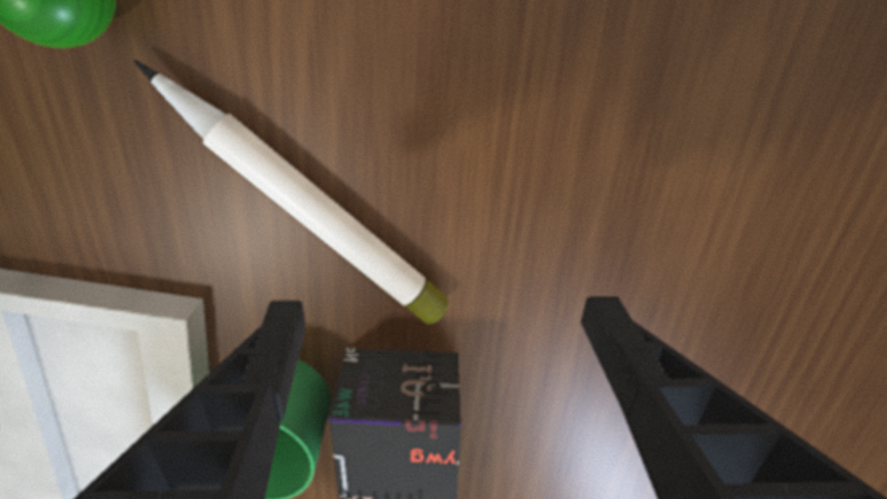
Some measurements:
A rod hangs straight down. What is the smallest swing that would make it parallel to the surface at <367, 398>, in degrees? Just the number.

0

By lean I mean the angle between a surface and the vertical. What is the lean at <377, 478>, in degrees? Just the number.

90

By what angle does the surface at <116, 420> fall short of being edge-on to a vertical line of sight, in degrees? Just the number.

90

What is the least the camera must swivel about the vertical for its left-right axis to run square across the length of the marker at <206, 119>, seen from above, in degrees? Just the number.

45

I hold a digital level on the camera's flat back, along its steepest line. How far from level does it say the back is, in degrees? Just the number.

29

